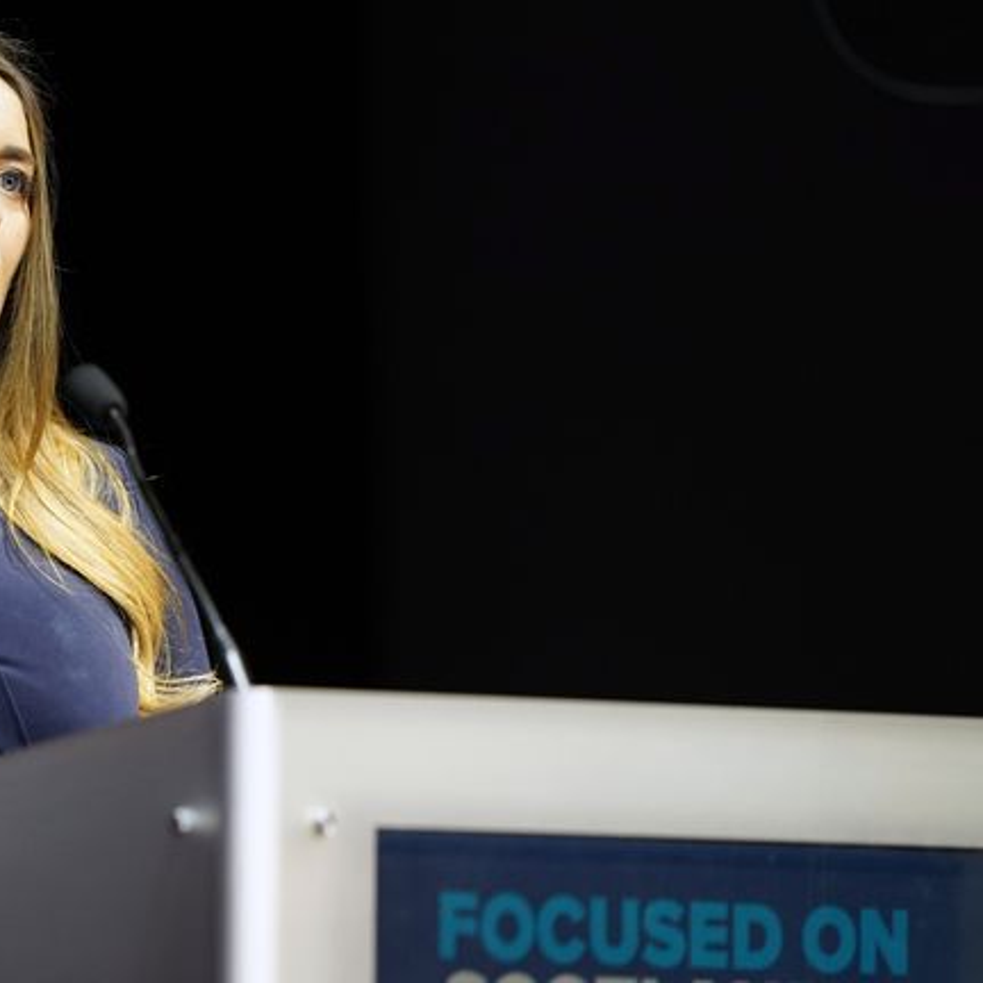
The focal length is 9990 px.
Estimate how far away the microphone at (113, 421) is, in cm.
525.4
